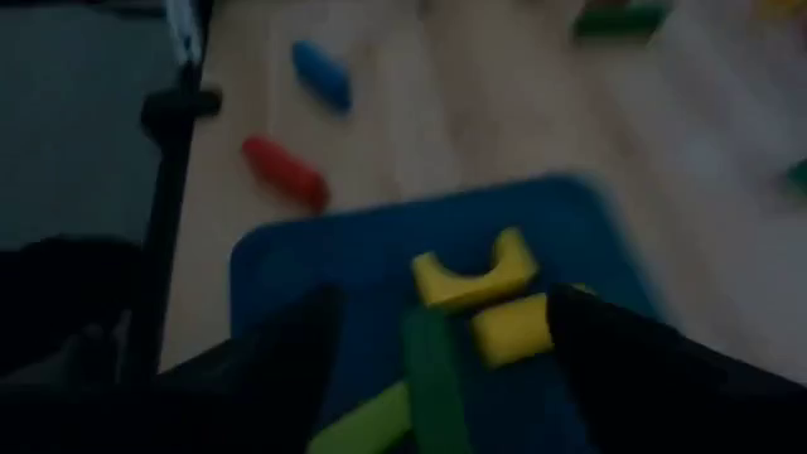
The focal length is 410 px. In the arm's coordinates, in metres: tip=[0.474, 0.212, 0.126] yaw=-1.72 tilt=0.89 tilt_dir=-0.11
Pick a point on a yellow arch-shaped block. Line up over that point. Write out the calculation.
Yellow arch-shaped block: at (452, 291)
Going straight down, the gripper lands at: (435, 384)
Error right in the image ≈ 0.008 m
Error up in the image ≈ 0.037 m
Image right, in the arm's axes = (cos(yaw), sin(yaw)) = (cos(-1.72), sin(-1.72)) = (-0.149, -0.989)
Image up, in the arm's axes = (-sin(yaw), cos(yaw)) = (0.989, -0.149)
Move = error right × image right + error up × image up = 0.008 × (-0.149, -0.989) + 0.037 × (0.989, -0.149) = (0.035, -0.013) m
New position = tip + move = (0.474, 0.212) + (0.035, -0.013) = (0.509, 0.199) m
Distance to move = √(0.035² + (-0.013)²) = 0.037 m
Lined up before moving (within 0.02 m)? 0.037 ≥ 0.02, so no
